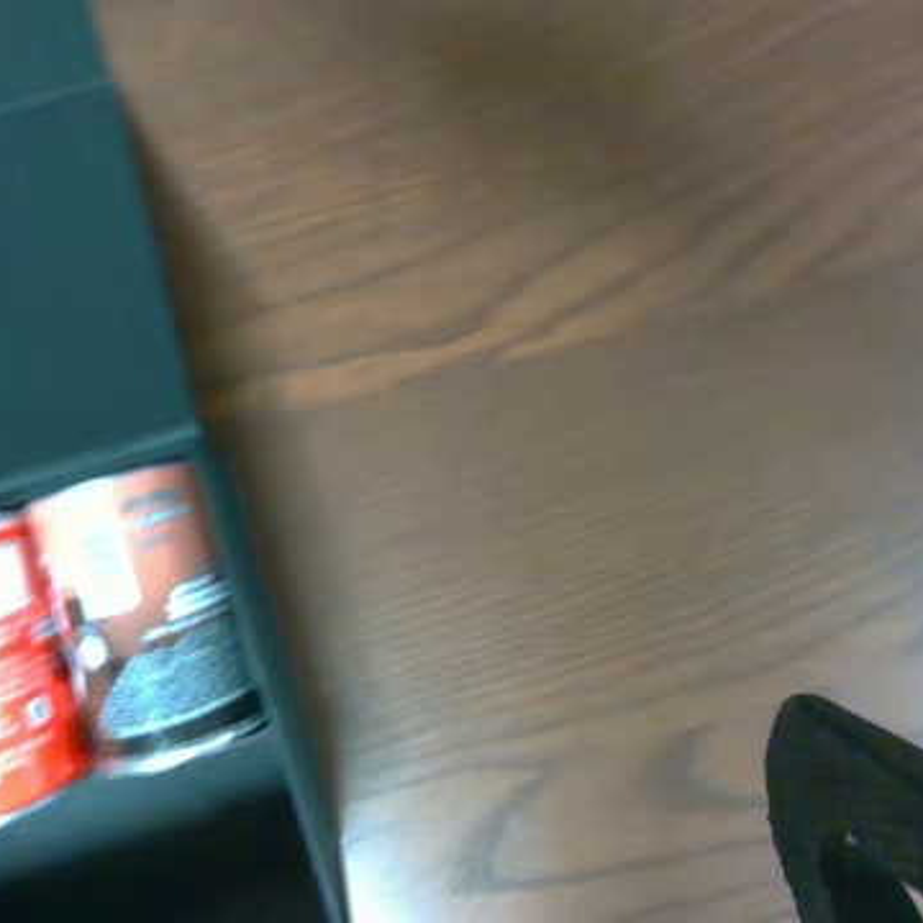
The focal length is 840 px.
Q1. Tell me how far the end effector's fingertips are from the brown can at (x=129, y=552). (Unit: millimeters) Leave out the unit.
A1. 204

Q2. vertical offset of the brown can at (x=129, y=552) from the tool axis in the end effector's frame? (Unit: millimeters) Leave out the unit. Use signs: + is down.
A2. 76

